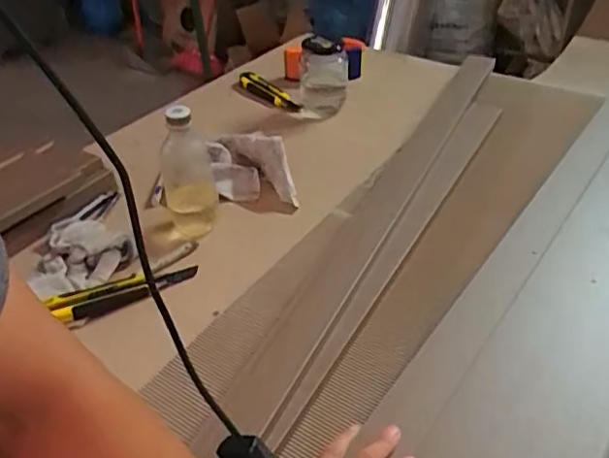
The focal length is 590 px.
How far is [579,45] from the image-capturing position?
4.927 ft

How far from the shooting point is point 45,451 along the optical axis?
314 millimetres

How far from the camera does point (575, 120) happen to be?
1033 millimetres

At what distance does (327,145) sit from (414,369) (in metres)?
0.525

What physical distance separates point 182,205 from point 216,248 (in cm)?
7.3

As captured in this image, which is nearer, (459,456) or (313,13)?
(459,456)

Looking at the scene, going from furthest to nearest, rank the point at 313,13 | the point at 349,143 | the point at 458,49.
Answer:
the point at 313,13
the point at 458,49
the point at 349,143

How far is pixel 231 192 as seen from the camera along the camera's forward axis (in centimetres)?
80.6

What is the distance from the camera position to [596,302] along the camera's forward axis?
61.6 cm

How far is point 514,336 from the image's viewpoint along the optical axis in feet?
1.901

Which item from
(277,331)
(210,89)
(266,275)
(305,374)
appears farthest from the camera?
(210,89)

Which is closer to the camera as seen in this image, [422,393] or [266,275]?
[422,393]

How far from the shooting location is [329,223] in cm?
76.0

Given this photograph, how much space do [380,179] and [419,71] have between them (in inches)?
11.15

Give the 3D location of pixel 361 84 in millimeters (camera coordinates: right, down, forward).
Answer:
(101, -255, 1040)

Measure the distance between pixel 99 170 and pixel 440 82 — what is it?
1.875 feet

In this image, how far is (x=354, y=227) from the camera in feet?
2.432

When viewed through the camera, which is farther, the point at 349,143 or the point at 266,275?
the point at 349,143

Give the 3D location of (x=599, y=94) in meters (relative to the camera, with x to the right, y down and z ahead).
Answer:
(0.508, -0.231, 1.010)

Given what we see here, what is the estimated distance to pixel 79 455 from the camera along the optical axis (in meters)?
0.320

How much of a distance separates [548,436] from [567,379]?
0.066 metres

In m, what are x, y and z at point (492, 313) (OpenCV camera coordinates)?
(0.190, 0.086, 0.593)
